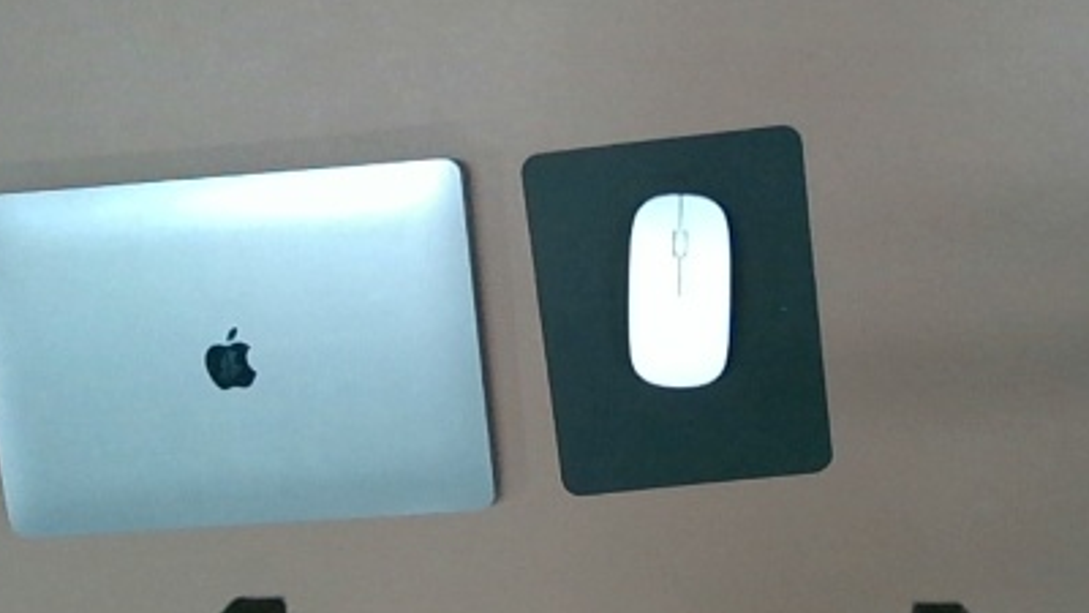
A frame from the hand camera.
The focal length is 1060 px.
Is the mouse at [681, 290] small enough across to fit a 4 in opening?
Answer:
Yes
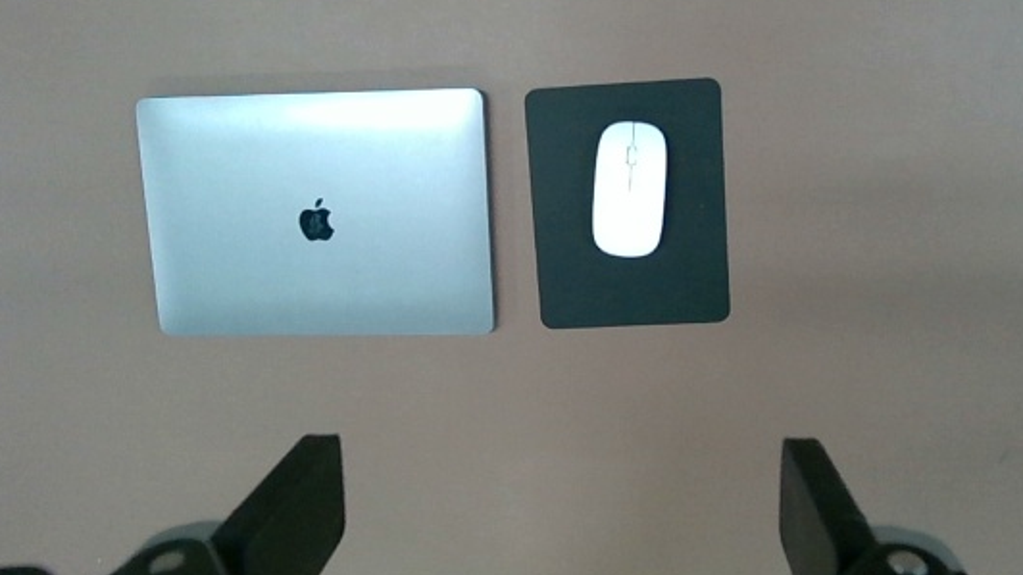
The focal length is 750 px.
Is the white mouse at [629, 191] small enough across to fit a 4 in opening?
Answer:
Yes
